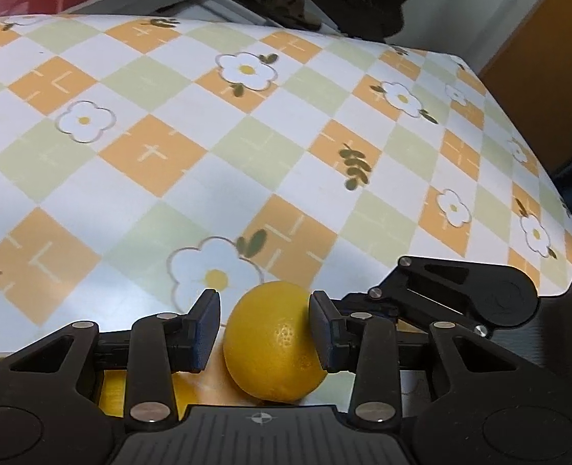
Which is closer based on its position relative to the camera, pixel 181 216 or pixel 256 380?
pixel 256 380

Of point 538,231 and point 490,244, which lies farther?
point 538,231

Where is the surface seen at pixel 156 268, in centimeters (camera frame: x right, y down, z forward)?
(-7.3, 2.1, 20.9)

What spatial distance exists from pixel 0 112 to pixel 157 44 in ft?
0.504

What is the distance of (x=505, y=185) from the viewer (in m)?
0.390

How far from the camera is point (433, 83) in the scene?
1.466 ft

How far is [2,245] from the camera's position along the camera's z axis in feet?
0.576

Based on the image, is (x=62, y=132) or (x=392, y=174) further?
(x=392, y=174)

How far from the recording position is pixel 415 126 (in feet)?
1.230

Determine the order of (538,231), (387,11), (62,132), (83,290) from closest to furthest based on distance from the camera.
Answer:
(83,290) → (62,132) → (538,231) → (387,11)

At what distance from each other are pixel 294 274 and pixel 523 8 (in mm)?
1339

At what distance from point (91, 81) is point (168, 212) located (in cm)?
13.3

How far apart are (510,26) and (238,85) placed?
1240 millimetres

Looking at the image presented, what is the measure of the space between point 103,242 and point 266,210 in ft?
0.355

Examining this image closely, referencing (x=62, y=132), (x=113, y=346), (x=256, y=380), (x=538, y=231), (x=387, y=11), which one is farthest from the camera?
(x=387, y=11)

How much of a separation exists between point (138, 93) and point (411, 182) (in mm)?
241

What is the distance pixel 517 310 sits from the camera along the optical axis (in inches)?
6.87

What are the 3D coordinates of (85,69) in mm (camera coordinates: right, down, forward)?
(-161, -130, 257)

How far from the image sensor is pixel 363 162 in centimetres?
31.4

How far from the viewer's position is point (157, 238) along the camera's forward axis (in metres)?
0.218

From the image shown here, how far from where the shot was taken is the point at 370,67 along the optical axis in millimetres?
405

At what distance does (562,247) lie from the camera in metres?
0.384

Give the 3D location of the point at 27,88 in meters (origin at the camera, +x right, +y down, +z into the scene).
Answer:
(-0.196, -0.108, 0.229)
